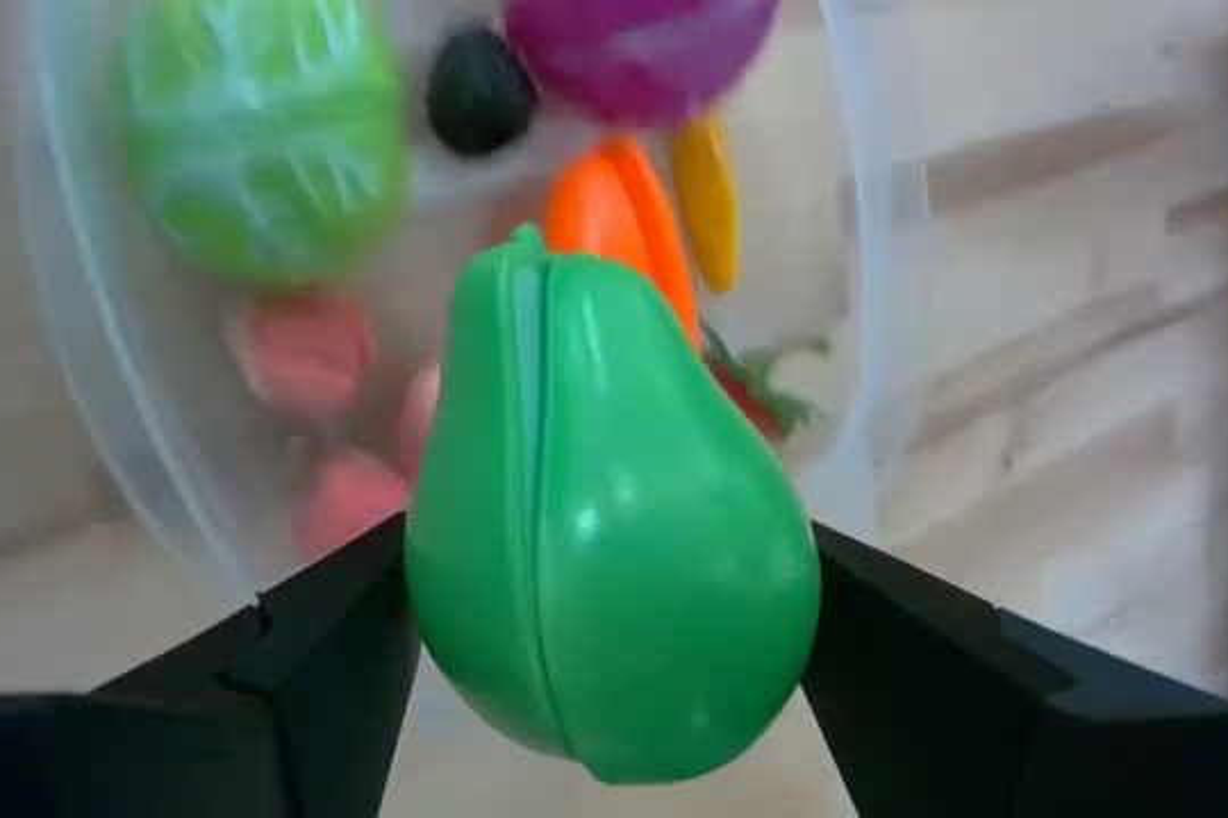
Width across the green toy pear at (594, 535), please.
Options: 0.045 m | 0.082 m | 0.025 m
0.045 m

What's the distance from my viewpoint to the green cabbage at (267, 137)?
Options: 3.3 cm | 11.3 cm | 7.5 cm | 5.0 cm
11.3 cm

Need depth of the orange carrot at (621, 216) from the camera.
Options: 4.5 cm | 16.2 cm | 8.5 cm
16.2 cm

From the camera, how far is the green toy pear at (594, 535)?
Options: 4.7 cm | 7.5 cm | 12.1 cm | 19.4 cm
7.5 cm

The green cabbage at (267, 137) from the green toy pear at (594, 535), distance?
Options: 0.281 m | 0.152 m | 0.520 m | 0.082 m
0.082 m

